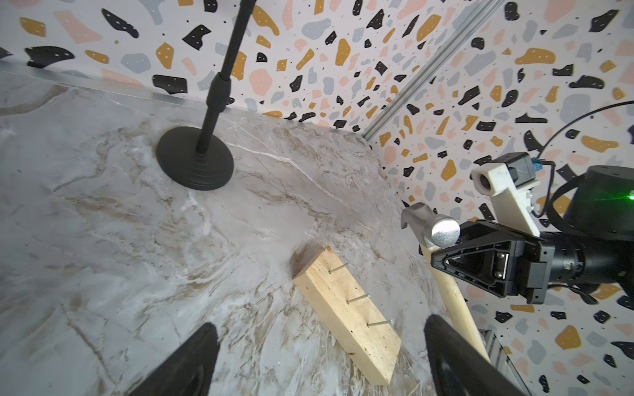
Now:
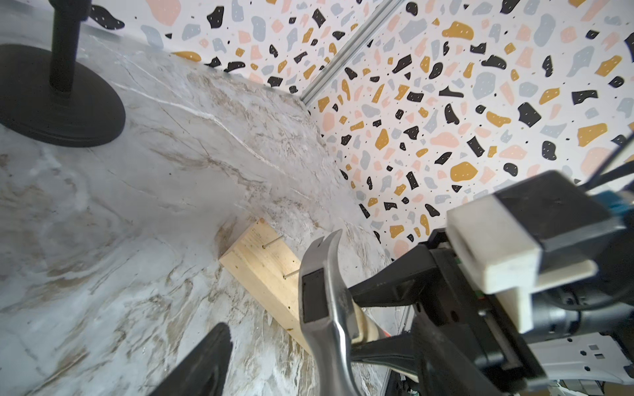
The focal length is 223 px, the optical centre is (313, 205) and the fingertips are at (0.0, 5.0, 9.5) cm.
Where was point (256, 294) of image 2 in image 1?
[322, 315]
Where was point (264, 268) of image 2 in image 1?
[330, 291]
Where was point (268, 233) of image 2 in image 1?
[334, 260]
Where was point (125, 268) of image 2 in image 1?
[229, 279]
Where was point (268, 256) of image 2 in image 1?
[333, 281]
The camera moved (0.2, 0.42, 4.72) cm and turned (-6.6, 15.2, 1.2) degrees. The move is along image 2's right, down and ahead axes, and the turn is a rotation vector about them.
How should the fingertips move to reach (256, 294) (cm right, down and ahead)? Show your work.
Match in image 1: (322, 315)
Lens distortion: small
With the camera's turn undone = (322, 315) rotated by (6.6, -15.2, -1.2) degrees = (265, 287)
Parallax in x = 265 − 256 = 9 px, too small to triangulate
Depth by eye ≈ 31.4 cm
Right of the camera ≈ -8.0 cm
Down from the camera ≈ 11.7 cm
From the fingertips = (right, down, depth) − fingertips = (-8.0, 11.7, 31.4) − (0.0, 5.0, 9.5) = (-8.0, 6.7, 21.9) cm
Would closing now pinch that exact spot? no
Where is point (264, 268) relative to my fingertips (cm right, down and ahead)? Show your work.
Match in image 1: (330, 291)
Lens distortion: small
With the camera's turn undone = (330, 291) rotated by (6.6, -15.2, -1.2) degrees = (272, 264)
Parallax in x = 272 − 264 = 8 px, too small to triangulate
Depth by eye ≈ 30.7 cm
Right of the camera ≈ -6.6 cm
Down from the camera ≈ 8.0 cm
From the fingertips = (right, down, depth) − fingertips = (-6.6, 8.0, 30.7) − (0.0, 5.0, 9.5) = (-6.6, 3.0, 21.2) cm
Would closing now pinch that exact spot? no
